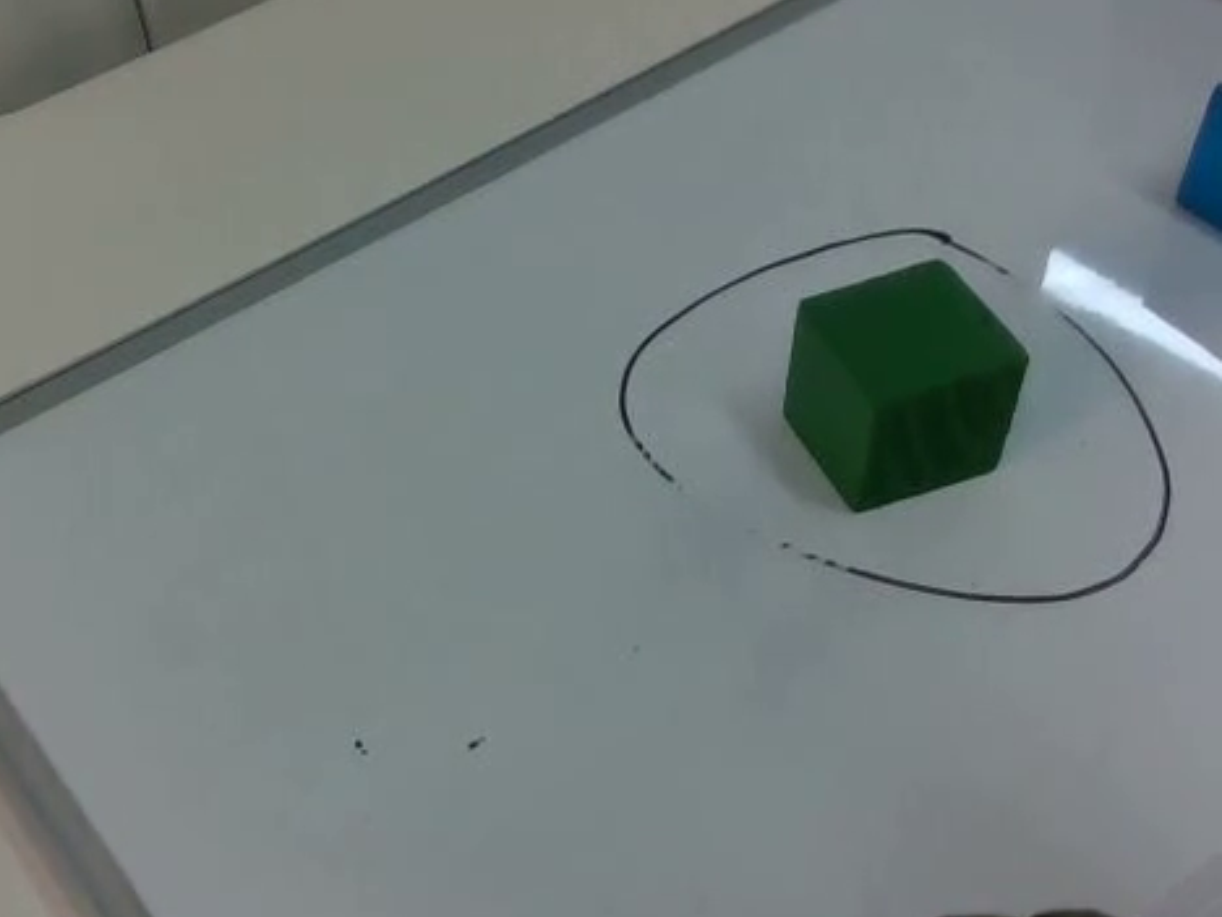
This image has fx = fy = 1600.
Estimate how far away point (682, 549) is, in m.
0.50
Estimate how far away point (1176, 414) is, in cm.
51.2
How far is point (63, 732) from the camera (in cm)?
47.8
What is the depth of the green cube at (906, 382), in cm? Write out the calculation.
Actual size ≈ 7.4 cm
Edges: (788, 421), (1021, 345)
Size in pixels = √((1021 - 788)² + (421 - 345)²) = 245 px
Distance = focal length × actual size / size in pixels = 1600 × 7.4 / 245 = 48.3 cm
